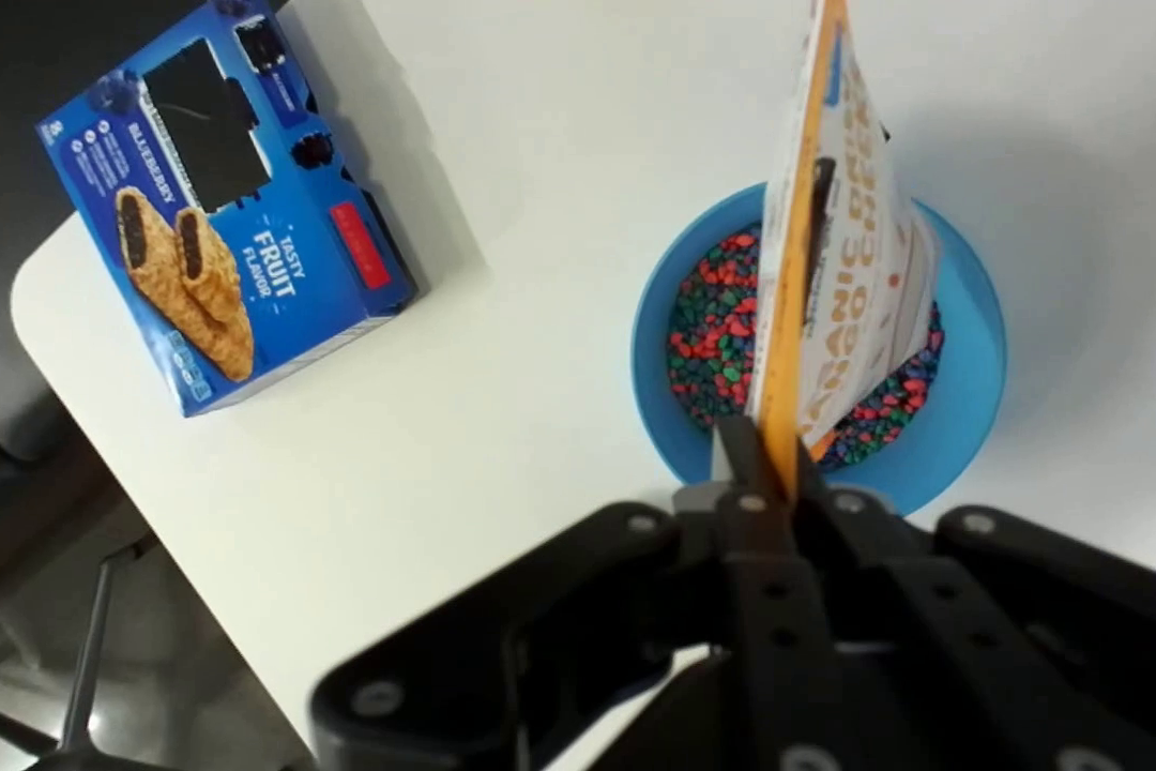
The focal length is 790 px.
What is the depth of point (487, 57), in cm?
46.4
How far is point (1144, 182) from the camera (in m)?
0.397
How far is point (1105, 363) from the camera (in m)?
0.412
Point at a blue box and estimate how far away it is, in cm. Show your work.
Position in the image: (233, 221)
Edge pixels: (139, 51), (308, 362)
Apparent size = √((308 - 139)² + (362 - 51)²) = 354 px
Real size ≈ 20.3 cm
Distance from the camera = focal length · real size / apparent size = 790 · 20.3 / 354 = 45.3 cm
